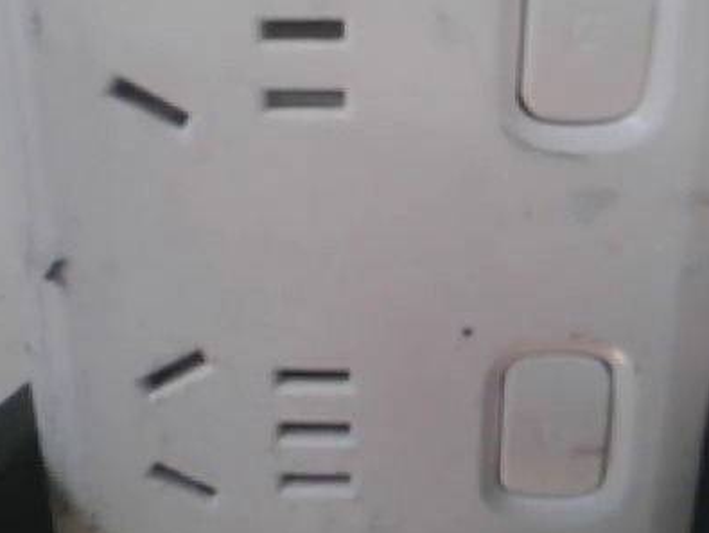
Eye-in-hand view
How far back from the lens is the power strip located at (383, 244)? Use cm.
7.2 centimetres
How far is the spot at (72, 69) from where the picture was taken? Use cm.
6.8 centimetres
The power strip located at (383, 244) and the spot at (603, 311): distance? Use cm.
2.0 centimetres
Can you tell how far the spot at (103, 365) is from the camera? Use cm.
7.9 centimetres
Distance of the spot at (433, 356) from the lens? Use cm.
7.6 centimetres
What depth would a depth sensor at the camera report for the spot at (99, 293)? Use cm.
7.6 centimetres
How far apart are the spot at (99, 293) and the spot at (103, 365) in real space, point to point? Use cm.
0.7 centimetres
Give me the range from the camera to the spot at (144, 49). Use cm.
6.6 centimetres
